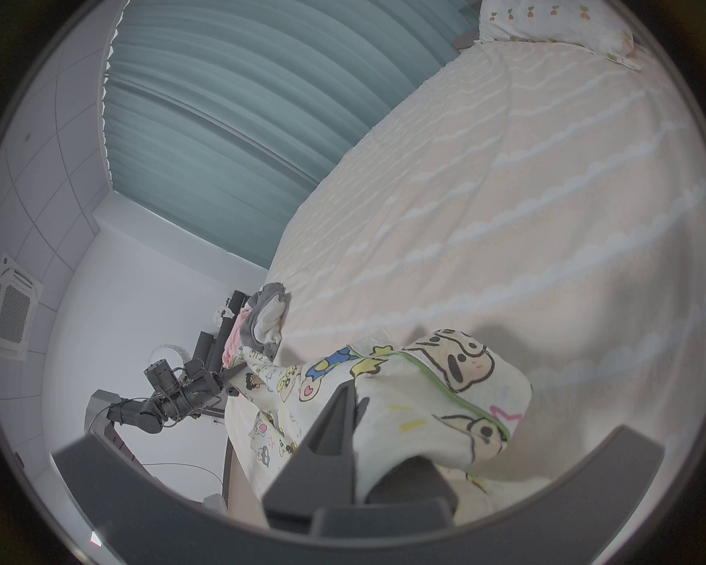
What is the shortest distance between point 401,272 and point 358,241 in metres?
0.15

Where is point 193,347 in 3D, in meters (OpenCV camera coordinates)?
(-2.000, 0.799, 1.884)

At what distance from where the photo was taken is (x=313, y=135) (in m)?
1.08

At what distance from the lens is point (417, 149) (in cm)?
34.5

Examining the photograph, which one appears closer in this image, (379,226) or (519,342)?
(519,342)

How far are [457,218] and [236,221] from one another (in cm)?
224.6

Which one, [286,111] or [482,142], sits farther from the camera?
[286,111]

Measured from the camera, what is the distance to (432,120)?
13.62 inches

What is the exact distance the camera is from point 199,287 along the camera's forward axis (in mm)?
2048

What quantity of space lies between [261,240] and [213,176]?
907mm

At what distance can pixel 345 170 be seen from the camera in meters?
0.75

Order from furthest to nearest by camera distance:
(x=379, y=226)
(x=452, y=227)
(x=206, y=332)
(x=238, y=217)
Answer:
(x=206, y=332) > (x=238, y=217) > (x=379, y=226) > (x=452, y=227)

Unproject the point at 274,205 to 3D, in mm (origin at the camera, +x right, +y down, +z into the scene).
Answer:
(-731, -724, 1639)

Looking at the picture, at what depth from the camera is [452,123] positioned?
27.1 cm

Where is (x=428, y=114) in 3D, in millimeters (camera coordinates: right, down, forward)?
(197, -440, 376)

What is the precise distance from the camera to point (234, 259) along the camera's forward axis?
2.34 meters

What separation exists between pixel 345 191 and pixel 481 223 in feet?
1.74

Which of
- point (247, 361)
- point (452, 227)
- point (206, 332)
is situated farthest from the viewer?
point (206, 332)

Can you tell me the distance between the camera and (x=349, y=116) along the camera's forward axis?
3.137 feet

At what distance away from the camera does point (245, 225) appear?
1890mm

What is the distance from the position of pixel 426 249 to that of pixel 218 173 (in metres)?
1.92

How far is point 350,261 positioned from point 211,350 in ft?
7.96

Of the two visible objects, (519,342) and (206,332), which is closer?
(519,342)
